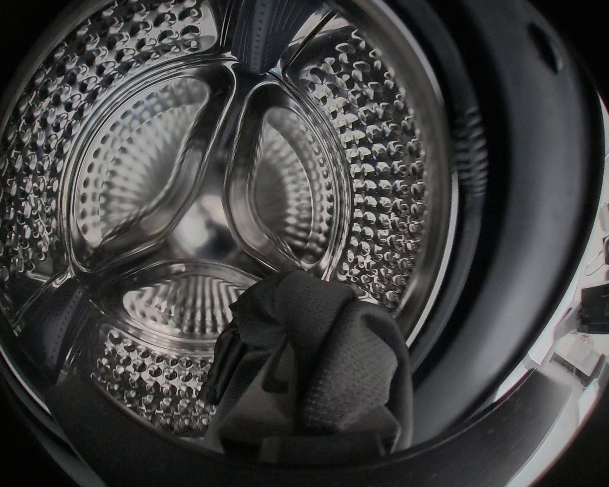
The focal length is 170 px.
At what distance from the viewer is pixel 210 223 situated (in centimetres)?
20.0

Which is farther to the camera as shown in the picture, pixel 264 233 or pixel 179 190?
pixel 264 233

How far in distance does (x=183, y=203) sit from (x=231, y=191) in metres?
0.063

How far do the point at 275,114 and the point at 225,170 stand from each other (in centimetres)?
12.3

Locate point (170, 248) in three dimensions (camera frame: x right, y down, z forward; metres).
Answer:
(-0.179, 0.007, 0.184)

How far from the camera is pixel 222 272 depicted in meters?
0.230

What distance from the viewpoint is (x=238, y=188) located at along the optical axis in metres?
0.202

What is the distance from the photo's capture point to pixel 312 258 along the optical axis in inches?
13.19

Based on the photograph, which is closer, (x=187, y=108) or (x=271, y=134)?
(x=187, y=108)

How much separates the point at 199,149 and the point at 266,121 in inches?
4.26

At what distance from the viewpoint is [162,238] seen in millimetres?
175

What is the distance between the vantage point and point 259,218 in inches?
9.45

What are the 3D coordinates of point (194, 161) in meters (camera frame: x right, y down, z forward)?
(-0.135, -0.101, 0.168)

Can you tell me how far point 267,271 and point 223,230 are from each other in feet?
0.309

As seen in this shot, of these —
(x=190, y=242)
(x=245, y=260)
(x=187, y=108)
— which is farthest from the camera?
(x=245, y=260)

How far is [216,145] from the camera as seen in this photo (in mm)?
175

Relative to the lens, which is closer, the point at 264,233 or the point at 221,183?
the point at 221,183

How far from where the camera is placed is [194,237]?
19.6 centimetres

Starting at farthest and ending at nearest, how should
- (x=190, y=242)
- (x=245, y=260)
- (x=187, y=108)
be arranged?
(x=245, y=260) > (x=190, y=242) > (x=187, y=108)

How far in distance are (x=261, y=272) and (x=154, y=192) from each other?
0.189 m

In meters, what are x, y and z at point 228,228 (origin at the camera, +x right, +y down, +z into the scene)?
(-0.102, -0.019, 0.211)

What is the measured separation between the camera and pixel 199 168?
171 millimetres

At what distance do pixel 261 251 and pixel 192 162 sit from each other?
15.6cm
